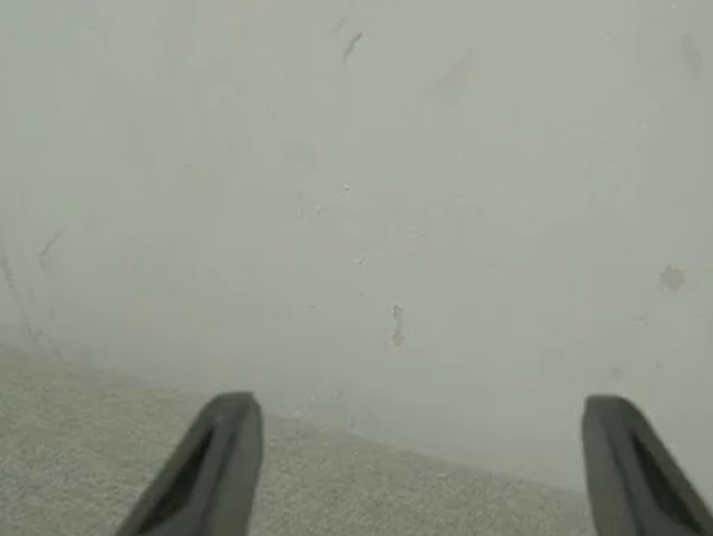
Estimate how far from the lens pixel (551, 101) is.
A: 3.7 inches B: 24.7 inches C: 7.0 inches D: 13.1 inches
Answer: D
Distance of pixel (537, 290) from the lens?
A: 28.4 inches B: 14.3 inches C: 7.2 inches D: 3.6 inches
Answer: B
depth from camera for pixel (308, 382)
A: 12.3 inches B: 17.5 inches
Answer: B
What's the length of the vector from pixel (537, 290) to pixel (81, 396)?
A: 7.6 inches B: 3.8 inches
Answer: A
